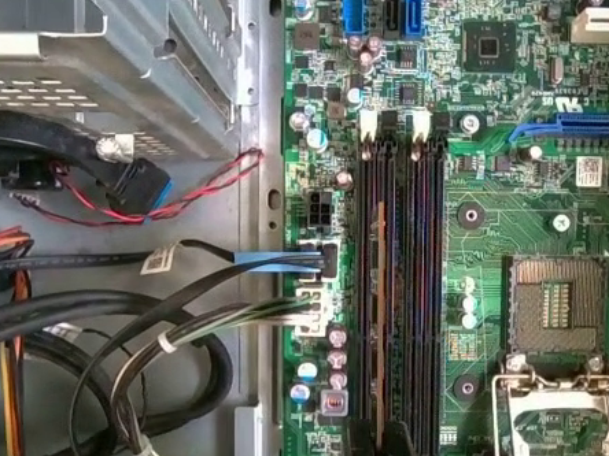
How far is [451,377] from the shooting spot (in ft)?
0.744

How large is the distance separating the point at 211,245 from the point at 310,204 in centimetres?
4.6

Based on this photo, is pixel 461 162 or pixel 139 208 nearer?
pixel 139 208

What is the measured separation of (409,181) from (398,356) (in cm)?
7.3

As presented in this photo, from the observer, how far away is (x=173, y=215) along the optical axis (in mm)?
234

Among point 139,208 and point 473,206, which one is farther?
point 473,206

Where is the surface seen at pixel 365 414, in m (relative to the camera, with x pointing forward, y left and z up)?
(0.221, -0.026, -0.078)

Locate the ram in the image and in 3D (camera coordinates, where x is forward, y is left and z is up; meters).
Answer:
(380, 307), at (0.222, -0.032, -0.033)

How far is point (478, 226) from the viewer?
0.745 ft

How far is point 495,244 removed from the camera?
227 mm

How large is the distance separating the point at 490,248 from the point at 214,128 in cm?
12.3

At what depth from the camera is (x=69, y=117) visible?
0.530 feet

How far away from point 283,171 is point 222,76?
5.0 cm

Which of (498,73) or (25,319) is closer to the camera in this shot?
(25,319)

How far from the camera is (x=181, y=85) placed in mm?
153

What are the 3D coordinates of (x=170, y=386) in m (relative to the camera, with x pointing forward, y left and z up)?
(0.243, 0.060, -0.072)

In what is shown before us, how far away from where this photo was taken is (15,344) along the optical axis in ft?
0.639

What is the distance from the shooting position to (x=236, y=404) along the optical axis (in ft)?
0.789
